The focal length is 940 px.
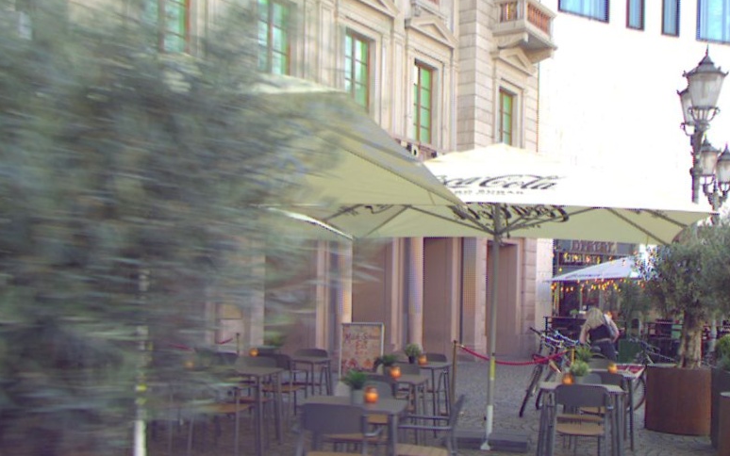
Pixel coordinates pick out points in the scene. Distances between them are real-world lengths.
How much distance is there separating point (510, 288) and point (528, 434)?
56.7 feet

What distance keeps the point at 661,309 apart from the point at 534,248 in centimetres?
1590

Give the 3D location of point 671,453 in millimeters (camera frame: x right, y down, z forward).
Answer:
(3069, 2169, 9181)

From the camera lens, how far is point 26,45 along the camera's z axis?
189 centimetres

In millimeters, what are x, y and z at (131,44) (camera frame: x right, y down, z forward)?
(-479, -360, 1966)

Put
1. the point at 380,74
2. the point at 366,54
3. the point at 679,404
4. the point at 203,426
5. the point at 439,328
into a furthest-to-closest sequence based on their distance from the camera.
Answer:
the point at 439,328
the point at 679,404
the point at 203,426
the point at 366,54
the point at 380,74

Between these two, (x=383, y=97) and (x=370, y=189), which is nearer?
(x=383, y=97)

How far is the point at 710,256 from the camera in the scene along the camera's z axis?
310 inches

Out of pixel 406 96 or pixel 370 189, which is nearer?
pixel 406 96

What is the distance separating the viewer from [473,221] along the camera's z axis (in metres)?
9.94

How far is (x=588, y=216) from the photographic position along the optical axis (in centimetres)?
1111

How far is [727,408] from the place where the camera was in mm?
7644

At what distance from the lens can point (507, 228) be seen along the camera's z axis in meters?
9.86

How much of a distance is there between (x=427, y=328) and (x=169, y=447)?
51.5 feet

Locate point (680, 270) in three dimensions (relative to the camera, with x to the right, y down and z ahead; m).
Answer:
(3.75, 0.50, 11.10)

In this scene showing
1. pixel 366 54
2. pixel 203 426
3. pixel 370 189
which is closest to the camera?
pixel 366 54

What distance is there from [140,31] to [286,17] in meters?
0.57

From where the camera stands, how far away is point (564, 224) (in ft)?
37.3

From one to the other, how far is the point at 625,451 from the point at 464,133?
620 inches

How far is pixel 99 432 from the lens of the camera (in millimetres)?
9518

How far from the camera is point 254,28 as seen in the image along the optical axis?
1986 mm

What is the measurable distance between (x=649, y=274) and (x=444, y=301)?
1256 cm

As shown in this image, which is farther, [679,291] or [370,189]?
[679,291]
